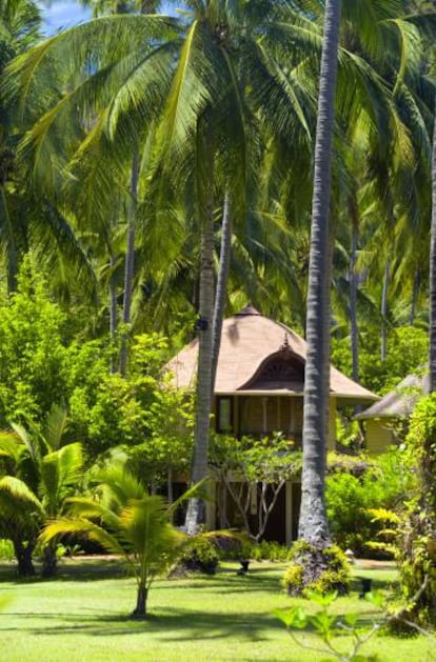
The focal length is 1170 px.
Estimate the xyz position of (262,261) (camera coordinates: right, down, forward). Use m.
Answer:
(1.30, -2.02, 34.06)

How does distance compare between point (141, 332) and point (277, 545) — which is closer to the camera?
point (277, 545)

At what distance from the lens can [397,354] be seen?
4325 centimetres

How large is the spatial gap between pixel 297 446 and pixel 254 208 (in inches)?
512

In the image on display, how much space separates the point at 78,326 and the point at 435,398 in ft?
58.5

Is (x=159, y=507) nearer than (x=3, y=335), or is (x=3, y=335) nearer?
(x=159, y=507)

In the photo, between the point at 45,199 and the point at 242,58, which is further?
the point at 45,199

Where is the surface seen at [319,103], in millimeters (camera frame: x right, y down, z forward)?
(1567, -3508, 18062)

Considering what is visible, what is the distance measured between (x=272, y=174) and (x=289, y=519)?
11.3 meters

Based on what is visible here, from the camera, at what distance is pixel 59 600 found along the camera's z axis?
1672 cm

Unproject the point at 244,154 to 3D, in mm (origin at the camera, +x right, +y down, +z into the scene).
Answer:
(458, -3014, 19953)

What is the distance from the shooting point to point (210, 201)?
21.8 meters

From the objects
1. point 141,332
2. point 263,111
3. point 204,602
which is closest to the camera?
point 204,602

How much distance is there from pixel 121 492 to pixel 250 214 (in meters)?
7.30

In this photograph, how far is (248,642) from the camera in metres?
12.3

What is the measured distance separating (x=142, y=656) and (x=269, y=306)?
2929 cm

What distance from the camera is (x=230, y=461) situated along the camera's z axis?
28.7 metres

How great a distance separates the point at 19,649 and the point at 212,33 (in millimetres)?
13009

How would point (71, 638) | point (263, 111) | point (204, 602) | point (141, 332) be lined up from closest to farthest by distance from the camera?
1. point (71, 638)
2. point (204, 602)
3. point (263, 111)
4. point (141, 332)

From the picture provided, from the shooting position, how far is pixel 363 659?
4656 millimetres

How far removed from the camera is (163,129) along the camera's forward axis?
750 inches

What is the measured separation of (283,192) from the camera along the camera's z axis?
23000mm

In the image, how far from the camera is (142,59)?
819 inches
